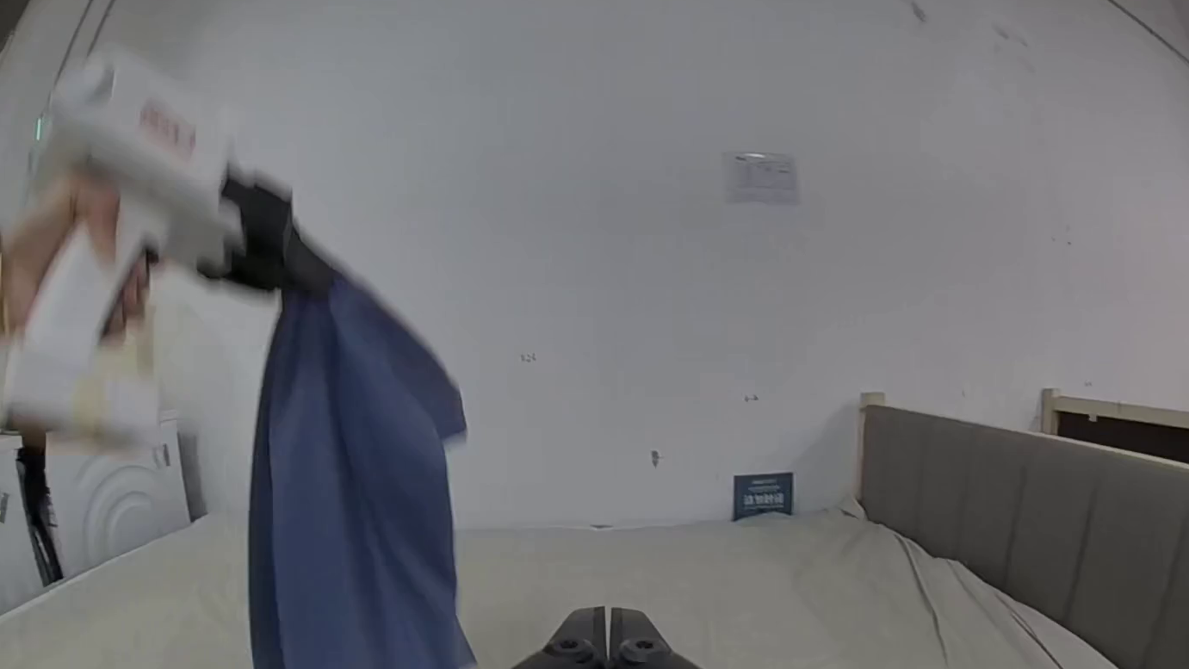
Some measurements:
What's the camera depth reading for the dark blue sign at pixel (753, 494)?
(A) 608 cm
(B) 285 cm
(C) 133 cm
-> C
